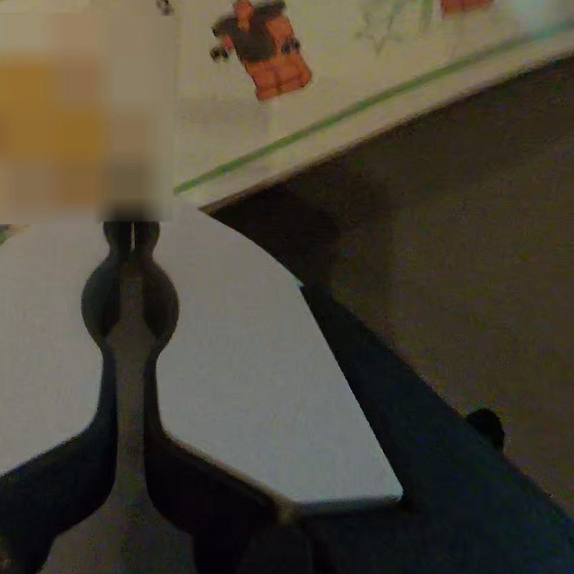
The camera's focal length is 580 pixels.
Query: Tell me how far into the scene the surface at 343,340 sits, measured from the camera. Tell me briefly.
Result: About 91 mm.
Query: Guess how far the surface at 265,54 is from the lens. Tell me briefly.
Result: The depth is 153 mm.
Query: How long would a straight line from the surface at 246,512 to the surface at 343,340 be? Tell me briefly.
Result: ~31 mm
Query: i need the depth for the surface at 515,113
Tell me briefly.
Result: The surface at 515,113 sits about 180 mm away.
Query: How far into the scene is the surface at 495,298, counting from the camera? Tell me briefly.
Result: Depth: 171 mm.
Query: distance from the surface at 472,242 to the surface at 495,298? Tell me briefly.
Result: About 16 mm.
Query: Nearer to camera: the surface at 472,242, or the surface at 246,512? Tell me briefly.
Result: The surface at 246,512 is nearer.
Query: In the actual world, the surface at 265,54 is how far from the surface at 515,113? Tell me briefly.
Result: I get 73 mm.
